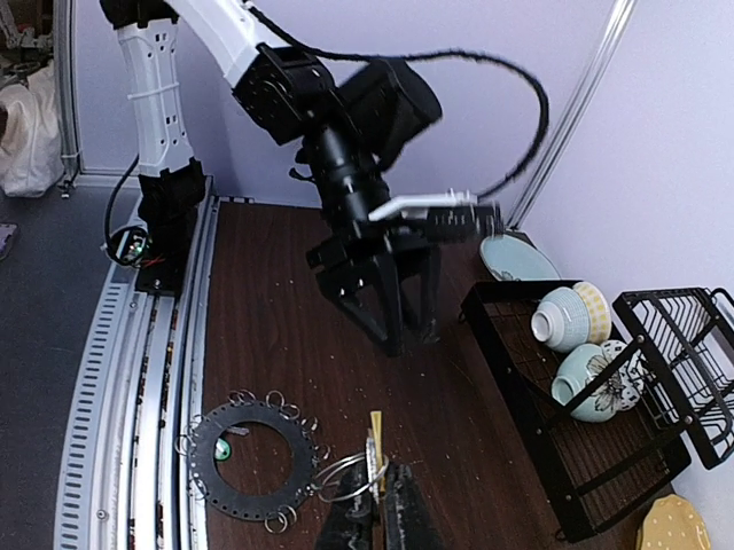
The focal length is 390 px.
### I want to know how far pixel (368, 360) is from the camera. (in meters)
0.513

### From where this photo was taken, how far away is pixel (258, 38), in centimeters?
27.7

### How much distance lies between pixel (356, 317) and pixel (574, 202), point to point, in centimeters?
68.6

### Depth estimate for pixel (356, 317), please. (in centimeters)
30.5

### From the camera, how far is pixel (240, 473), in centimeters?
35.4

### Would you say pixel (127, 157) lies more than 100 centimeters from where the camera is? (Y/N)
N

